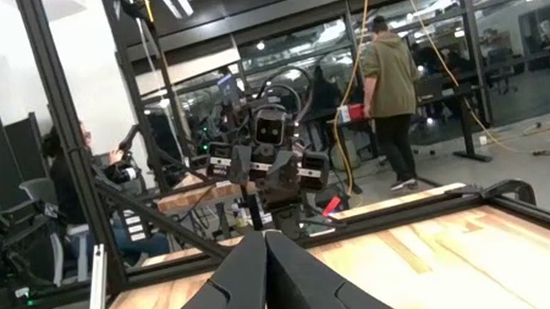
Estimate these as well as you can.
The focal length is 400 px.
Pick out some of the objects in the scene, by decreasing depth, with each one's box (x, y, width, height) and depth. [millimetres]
- black desk: [337, 84, 156, 78], 3610 mm
- gray office chair: [488, 48, 30, 47], 3580 mm
- red plastic object: [348, 104, 16, 18], 3567 mm
- black partition screen: [5, 116, 43, 65], 3433 mm

